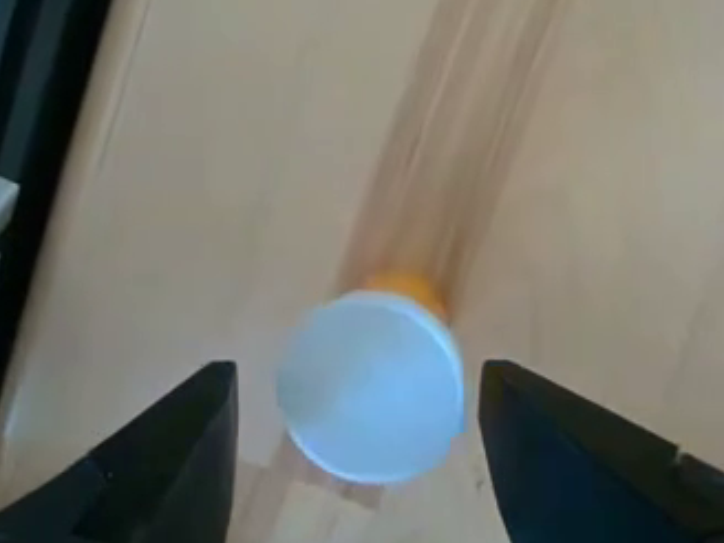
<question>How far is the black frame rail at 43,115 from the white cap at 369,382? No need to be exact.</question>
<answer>about 11 centimeters</answer>
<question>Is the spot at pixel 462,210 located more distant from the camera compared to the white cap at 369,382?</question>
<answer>yes</answer>
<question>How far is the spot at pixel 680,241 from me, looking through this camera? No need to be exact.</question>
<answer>about 15 centimeters</answer>
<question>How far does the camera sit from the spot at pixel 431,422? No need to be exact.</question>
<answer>about 10 centimeters</answer>
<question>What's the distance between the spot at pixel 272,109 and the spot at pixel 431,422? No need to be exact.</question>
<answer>about 9 centimeters</answer>
